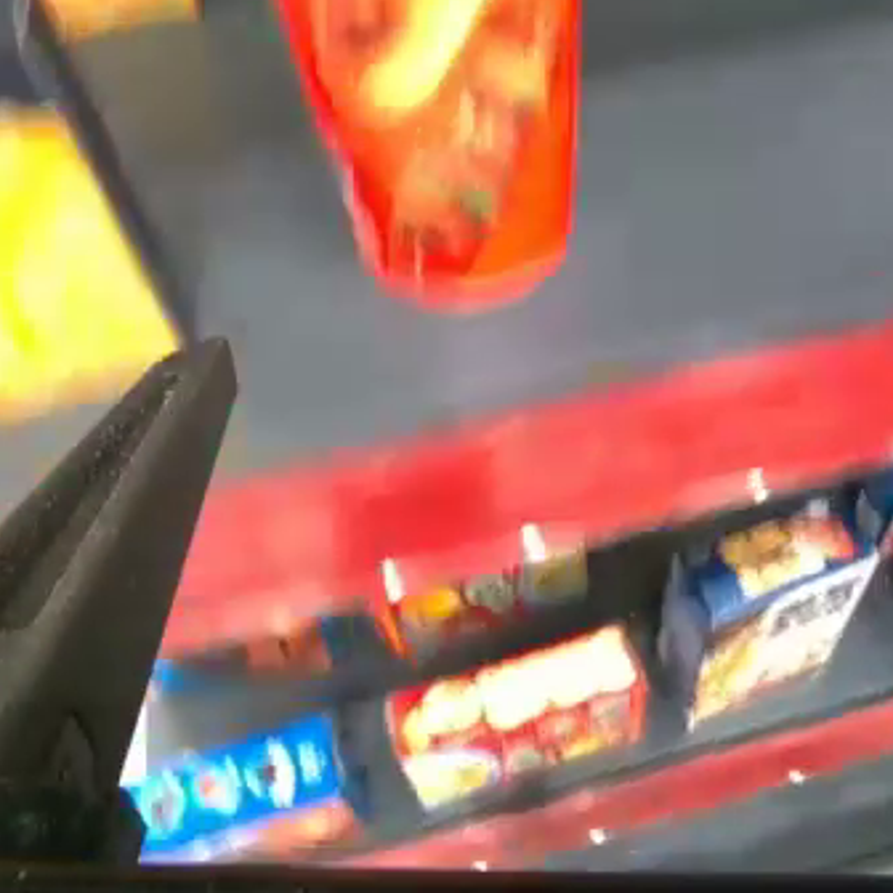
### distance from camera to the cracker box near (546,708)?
Looks like 19.0 in.

